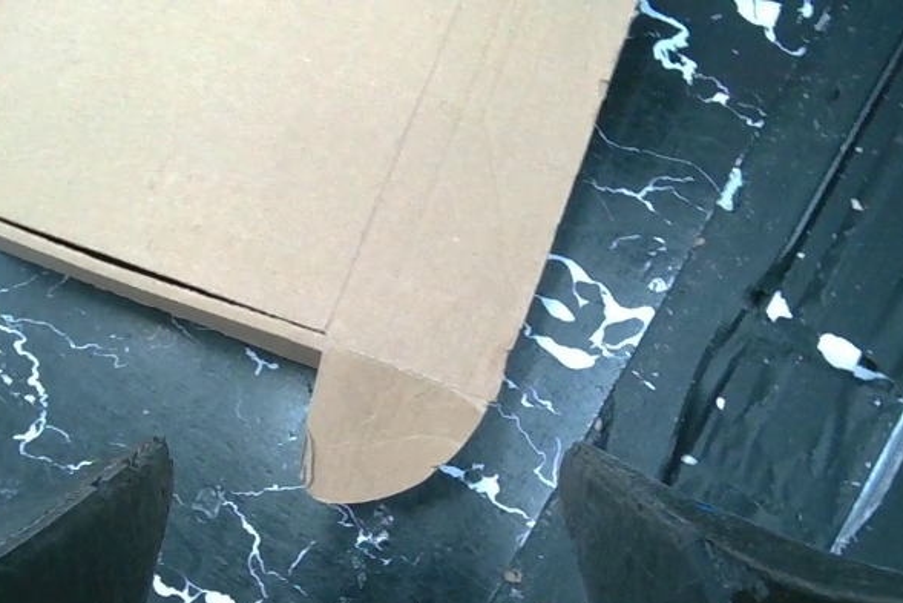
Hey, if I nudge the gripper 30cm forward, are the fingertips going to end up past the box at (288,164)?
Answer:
yes
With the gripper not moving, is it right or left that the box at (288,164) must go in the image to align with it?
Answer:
right
